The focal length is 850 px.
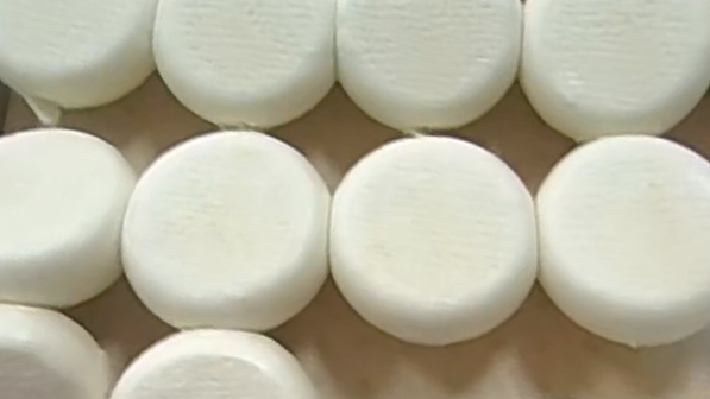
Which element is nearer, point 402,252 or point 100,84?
point 402,252

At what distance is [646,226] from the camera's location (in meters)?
0.401

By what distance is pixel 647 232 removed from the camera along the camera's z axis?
0.400 meters

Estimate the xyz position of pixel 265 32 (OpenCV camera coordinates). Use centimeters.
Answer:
(-4.6, -8.7, 44.9)

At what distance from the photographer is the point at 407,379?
0.457 metres

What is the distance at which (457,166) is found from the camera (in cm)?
42.2

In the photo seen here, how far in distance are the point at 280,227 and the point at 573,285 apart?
147mm

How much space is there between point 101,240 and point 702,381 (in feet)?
1.033

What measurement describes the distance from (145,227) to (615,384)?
256mm

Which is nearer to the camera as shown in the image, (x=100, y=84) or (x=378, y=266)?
(x=378, y=266)

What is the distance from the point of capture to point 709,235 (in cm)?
39.3

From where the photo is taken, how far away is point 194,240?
426mm

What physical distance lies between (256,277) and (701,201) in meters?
0.220

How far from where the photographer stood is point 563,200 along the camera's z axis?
0.419 metres

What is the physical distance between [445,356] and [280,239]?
0.371ft

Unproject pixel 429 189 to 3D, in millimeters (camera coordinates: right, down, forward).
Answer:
(37, -5, 419)

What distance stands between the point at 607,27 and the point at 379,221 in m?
0.154

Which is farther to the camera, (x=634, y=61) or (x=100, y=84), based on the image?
(x=100, y=84)

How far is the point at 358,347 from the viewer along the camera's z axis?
46.1 cm

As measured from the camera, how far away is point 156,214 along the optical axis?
0.428 meters

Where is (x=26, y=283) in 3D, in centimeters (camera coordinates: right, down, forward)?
(-15.3, 3.9, 40.7)
